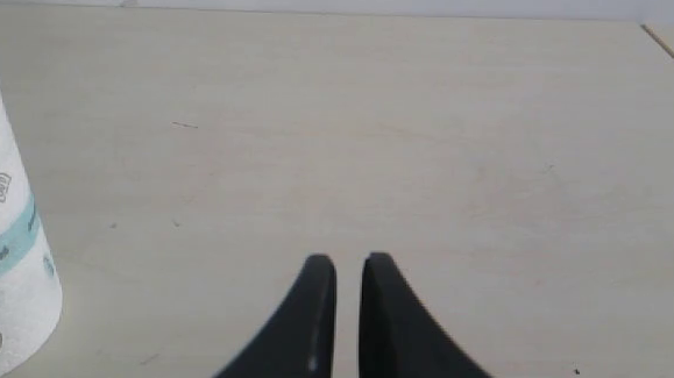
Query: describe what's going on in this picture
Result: a robot gripper with two dark fingers is pointed at a mostly bare, pale tabletop with a few small dark marks on it. a rounded white object with a teal band and some printing is partly visible at the left edge. nothing is between the fingers.
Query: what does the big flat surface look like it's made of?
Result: pale wood or a wood-look board
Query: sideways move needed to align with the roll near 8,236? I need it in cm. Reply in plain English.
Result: My estimate is 15.4cm to the left.
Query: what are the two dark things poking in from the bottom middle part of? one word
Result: gripper
